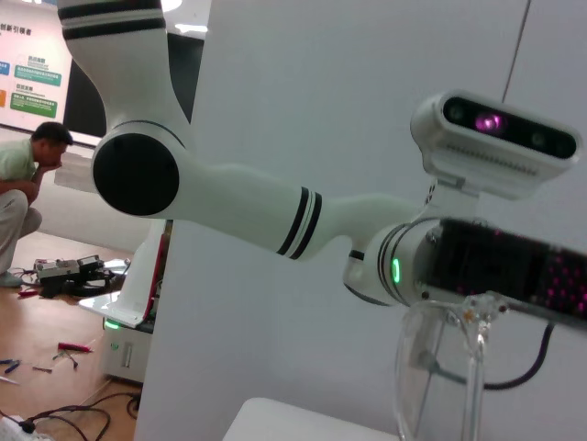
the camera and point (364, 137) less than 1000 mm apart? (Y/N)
Y
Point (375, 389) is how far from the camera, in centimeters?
73.7 cm
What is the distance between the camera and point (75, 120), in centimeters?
465.1 cm
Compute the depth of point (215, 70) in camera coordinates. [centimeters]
70.4 cm
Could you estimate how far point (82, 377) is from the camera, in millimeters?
1939 mm
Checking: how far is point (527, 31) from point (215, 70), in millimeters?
376 mm
